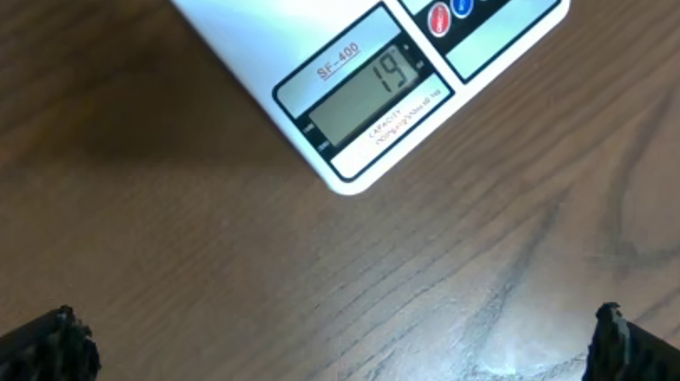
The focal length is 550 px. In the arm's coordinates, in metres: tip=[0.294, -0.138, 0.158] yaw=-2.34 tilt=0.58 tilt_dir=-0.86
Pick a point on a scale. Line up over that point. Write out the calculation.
Scale: pixel (365, 36)
Going straight down, the gripper lands at: (320, 270)
Offset right in the picture: about 0.018 m
Offset up in the picture: about 0.108 m
Picture right, in the arm's axes = (cos(yaw), sin(yaw)) = (cos(-2.34), sin(-2.34)) = (-0.696, -0.718)
Picture up, in the arm's axes = (-sin(yaw), cos(yaw)) = (0.718, -0.696)
Move = offset right * picture right + offset up * picture up = 0.018 * (-0.696, -0.718) + 0.108 * (0.718, -0.696) = (0.065, -0.088) m
Target = tip + move = (0.294, -0.138) + (0.065, -0.088) = (0.359, -0.226) m
Length of the move = sqrt(0.065^2 + (-0.088)^2) = 0.109 m
Lined up before moving (within 0.02 m)? 0.109 >= 0.02, so no
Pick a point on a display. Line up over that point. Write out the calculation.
Display: pixel (387, 78)
Going straight down, the gripper lands at: (320, 270)
Offset right in the picture: about 0.029 m
Offset up in the picture: about 0.089 m
Picture right, in the arm's axes = (cos(yaw), sin(yaw)) = (cos(-2.34), sin(-2.34)) = (-0.696, -0.718)
Picture up, in the arm's axes = (-sin(yaw), cos(yaw)) = (0.718, -0.696)
Move = offset right * picture right + offset up * picture up = 0.029 * (-0.696, -0.718) + 0.089 * (0.718, -0.696) = (0.044, -0.083) m
Target = tip + move = (0.294, -0.138) + (0.044, -0.083) = (0.338, -0.221) m
Length of the move = sqrt(0.044^2 + (-0.083)^2) = 0.094 m
Lined up before moving (within 0.02 m)? 0.094 >= 0.02, so no
